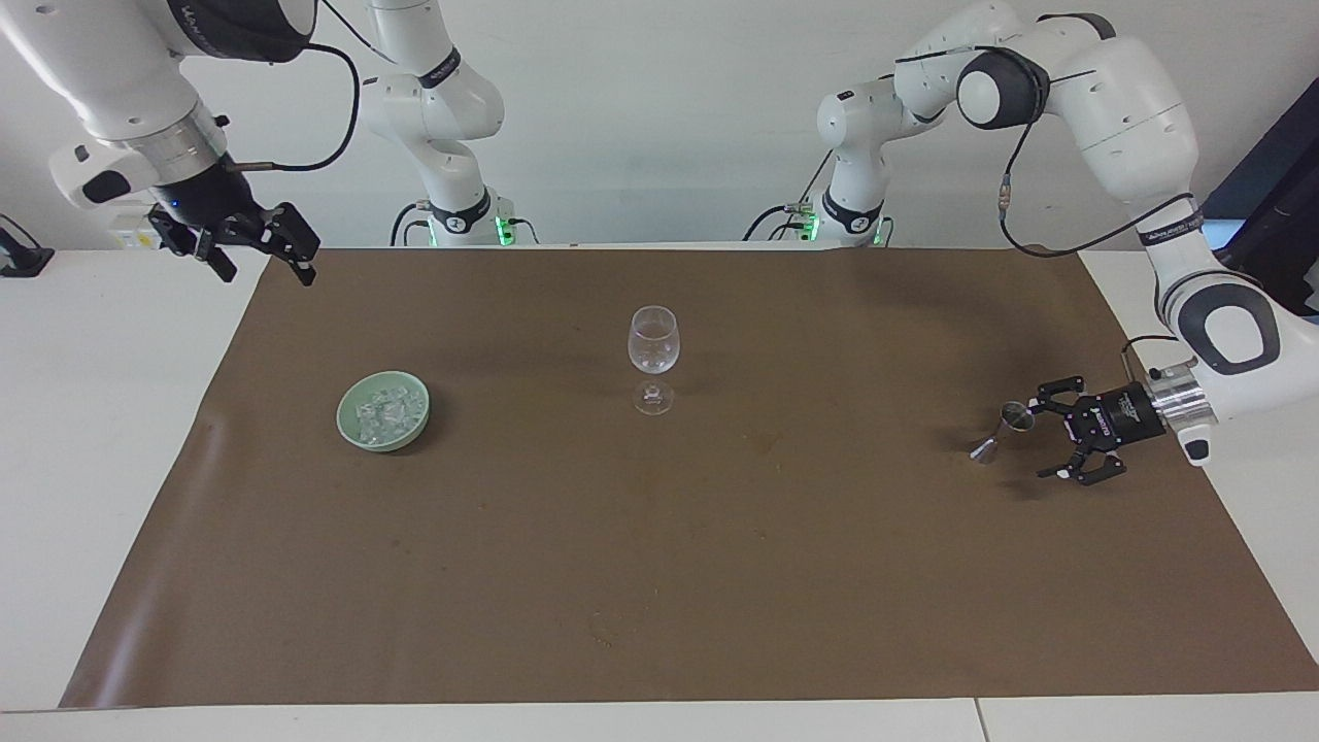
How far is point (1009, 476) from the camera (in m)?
0.971
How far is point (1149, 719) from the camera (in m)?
0.786
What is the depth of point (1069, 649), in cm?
82.6
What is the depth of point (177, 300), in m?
1.147
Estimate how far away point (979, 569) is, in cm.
88.6
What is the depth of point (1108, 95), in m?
0.751
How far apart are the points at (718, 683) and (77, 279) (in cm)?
133.7
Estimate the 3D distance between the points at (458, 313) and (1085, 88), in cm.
98.7
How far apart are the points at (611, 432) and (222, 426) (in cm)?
61.0
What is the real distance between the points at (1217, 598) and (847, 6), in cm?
136.4
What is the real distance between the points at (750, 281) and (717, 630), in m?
0.640
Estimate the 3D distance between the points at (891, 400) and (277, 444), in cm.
98.0
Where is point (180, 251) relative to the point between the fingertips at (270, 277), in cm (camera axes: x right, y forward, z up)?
-6.5, -4.7, 2.0
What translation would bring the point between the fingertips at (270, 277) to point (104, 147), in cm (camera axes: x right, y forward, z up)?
-1.6, -19.4, 7.8
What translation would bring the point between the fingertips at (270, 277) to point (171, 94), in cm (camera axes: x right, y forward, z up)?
4.0, -19.6, 12.1
